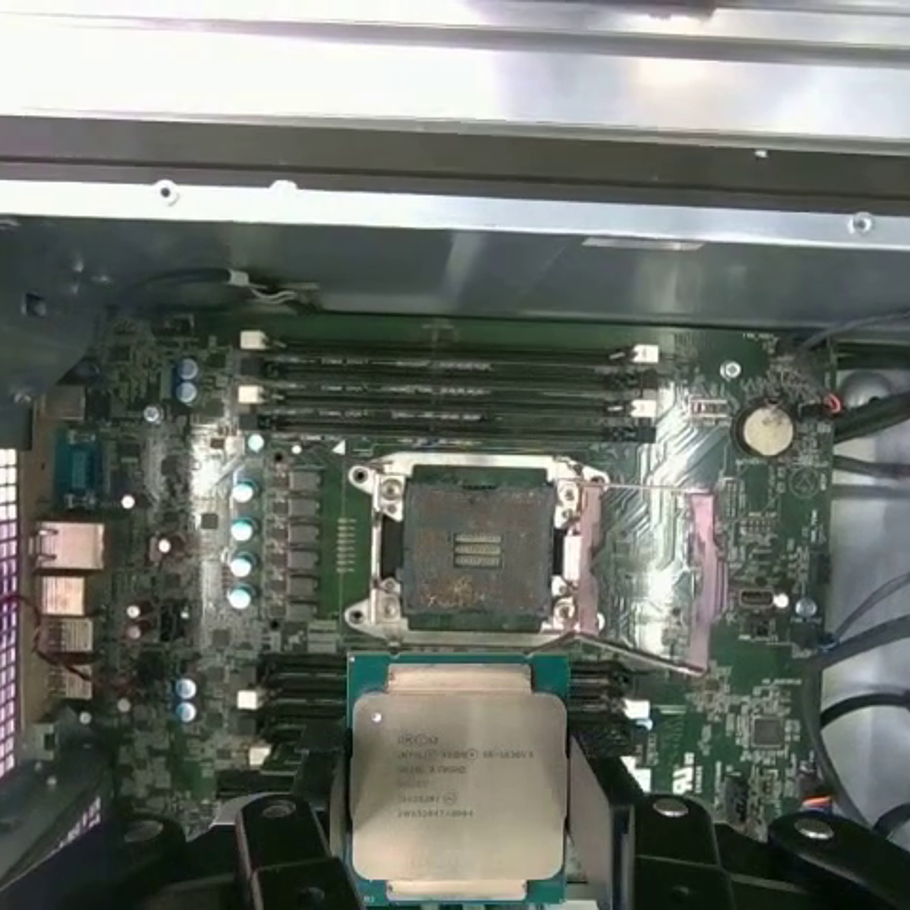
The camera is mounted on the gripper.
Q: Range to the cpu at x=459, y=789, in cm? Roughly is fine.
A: about 15 centimetres
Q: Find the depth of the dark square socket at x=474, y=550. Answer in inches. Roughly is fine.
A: about 12 inches
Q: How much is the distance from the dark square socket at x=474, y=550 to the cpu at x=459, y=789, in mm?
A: about 157 millimetres
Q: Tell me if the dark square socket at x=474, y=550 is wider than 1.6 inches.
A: yes
